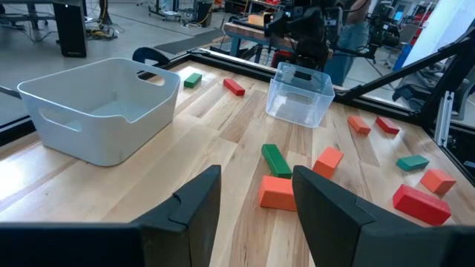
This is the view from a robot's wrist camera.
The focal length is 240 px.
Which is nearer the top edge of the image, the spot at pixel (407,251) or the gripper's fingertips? The gripper's fingertips are nearer the top of the image than the spot at pixel (407,251).
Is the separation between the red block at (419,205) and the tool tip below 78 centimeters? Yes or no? yes
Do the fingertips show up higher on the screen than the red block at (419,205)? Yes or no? Yes.
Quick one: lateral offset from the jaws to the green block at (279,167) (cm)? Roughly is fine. Close to 5 centimeters to the right.
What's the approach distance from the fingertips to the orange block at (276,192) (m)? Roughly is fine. Approximately 0.16 meters.
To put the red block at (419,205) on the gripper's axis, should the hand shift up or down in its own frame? In gripper coordinates, pointing straight at the red block at (419,205) requires the gripper to move down.
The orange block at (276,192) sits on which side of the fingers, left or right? My answer: right.
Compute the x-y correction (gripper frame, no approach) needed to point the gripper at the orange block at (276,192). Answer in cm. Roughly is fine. Go 4 centimeters to the right and 11 centimeters down.
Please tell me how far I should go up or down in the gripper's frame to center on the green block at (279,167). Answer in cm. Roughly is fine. In the gripper's frame, the vertical correction needed to align with the green block at (279,167) is 11 centimeters down.
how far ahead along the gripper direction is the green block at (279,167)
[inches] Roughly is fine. Around 9 inches forward.
